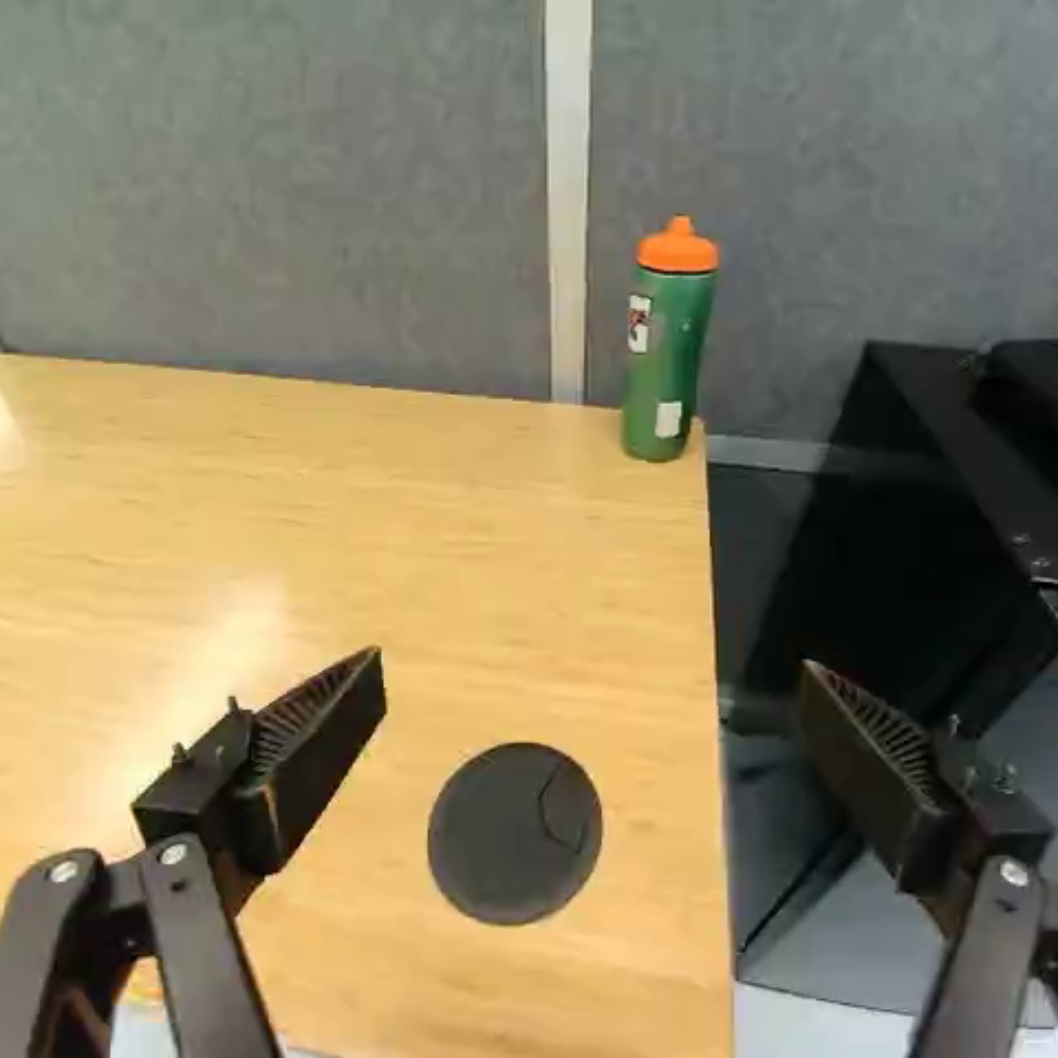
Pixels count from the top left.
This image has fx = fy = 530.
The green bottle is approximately 6.8 centimeters in width.
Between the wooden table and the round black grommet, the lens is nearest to the round black grommet.
